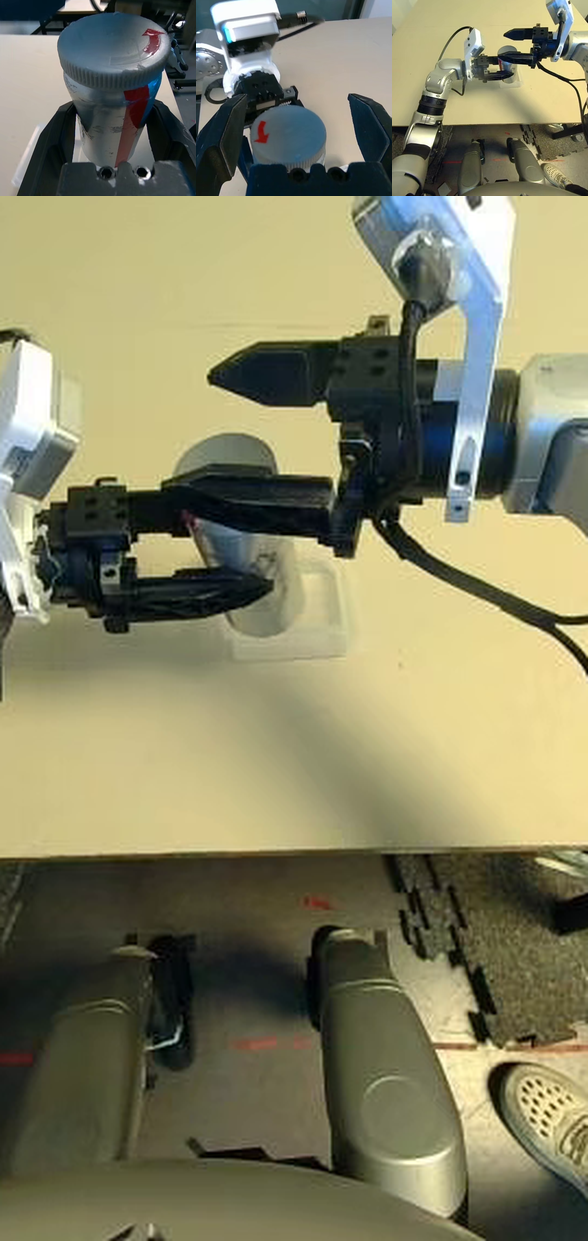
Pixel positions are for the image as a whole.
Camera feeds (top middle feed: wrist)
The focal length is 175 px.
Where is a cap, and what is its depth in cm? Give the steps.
Position in the image: (289, 136)
Opposite edges: (250, 137), (326, 137)
Span in the image = 326 - 250 = 76 px
Real span ≈ 5.3 cm
Distance from the camera = focal length × real span / span in the image = 175 × 5.3 / 76 = 12.2 cm
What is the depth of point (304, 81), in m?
0.486
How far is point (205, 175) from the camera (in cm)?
7.2
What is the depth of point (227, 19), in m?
0.135
